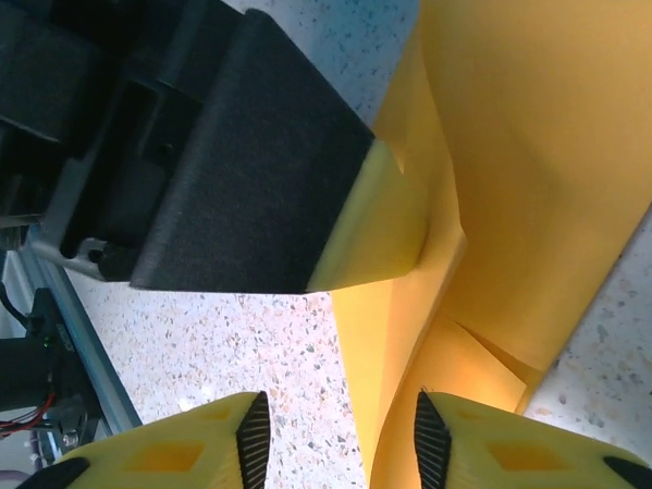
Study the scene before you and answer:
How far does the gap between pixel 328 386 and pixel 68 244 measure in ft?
0.380

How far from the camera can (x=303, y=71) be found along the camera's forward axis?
8.3cm

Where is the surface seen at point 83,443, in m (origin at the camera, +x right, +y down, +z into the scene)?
(-0.197, 0.161, 0.342)

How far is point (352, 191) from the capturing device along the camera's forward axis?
0.089 meters

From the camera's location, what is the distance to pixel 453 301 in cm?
13.6

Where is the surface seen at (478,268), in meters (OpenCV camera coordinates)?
(0.048, 0.007, 0.132)

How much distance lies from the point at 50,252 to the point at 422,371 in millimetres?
111

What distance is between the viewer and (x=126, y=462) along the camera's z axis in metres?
0.064

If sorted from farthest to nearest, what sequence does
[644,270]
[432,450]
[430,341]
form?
[430,341]
[644,270]
[432,450]

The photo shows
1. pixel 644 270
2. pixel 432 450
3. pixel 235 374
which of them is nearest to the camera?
pixel 432 450

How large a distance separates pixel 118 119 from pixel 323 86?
1.63 inches

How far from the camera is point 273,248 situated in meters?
0.087

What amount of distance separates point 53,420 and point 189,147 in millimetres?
414

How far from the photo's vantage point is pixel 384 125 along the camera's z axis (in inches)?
6.40

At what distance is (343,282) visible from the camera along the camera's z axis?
9.5 centimetres

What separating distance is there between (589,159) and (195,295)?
0.207 metres

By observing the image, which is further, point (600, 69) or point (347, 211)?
point (600, 69)

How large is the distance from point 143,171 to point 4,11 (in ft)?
0.109

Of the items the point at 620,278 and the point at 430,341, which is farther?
the point at 430,341

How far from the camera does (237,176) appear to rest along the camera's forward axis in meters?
0.082

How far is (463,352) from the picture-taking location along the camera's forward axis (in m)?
0.132

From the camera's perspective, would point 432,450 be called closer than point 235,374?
Yes

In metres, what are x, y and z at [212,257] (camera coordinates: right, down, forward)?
(-0.022, 0.003, 0.083)
